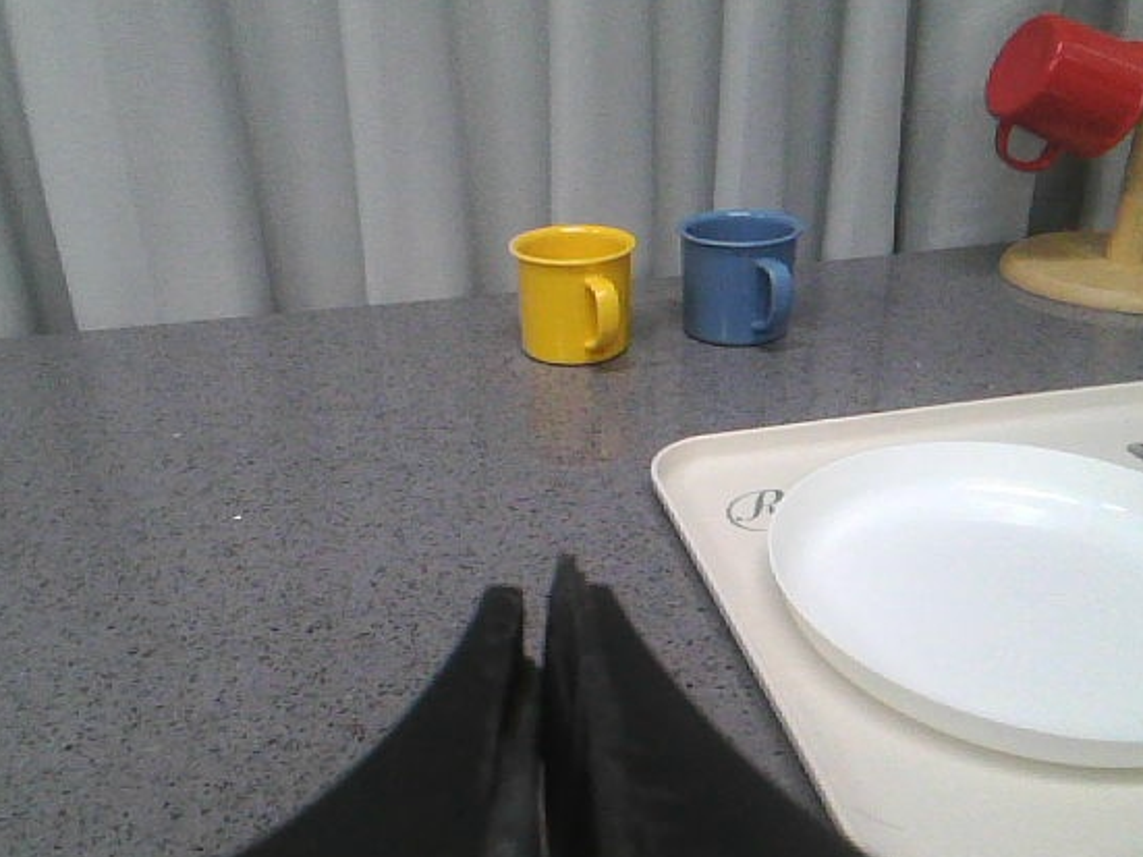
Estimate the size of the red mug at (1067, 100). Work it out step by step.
Actual size: about 9.4 cm
Edge pixels: (988, 76), (1135, 122)
Size in pixels = sqrt((1135 - 988)^2 + (122 - 76)^2) = 154 px
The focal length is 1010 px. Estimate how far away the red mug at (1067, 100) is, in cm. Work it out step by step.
Distance from the camera = focal length * actual size / size in pixels = 1010 * 9.4 / 154 = 61.6 cm
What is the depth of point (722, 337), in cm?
63.5
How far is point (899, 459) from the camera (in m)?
0.454
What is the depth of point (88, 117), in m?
0.643
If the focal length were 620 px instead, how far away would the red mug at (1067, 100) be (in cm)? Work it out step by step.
Distance from the camera = focal length * actual size / size in pixels = 620 * 9.4 / 154 = 37.8 cm
